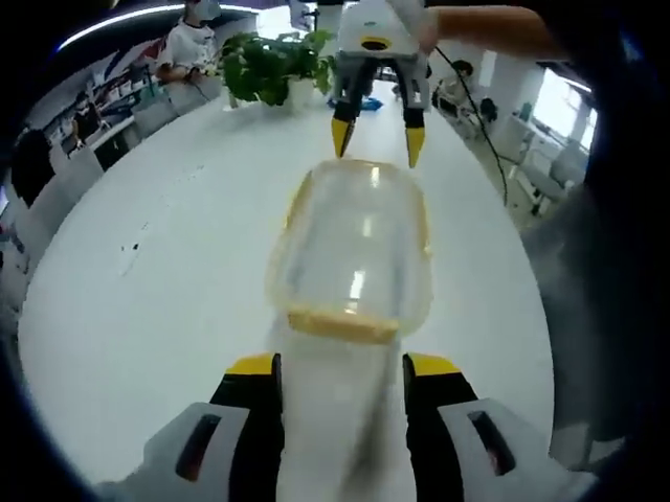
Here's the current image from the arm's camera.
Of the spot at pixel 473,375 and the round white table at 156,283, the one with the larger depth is the round white table at 156,283.
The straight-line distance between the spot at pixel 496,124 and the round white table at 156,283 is 415.3 centimetres.
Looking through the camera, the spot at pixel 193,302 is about 18.4 centimetres away.
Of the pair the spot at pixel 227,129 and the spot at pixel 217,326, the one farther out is the spot at pixel 227,129.
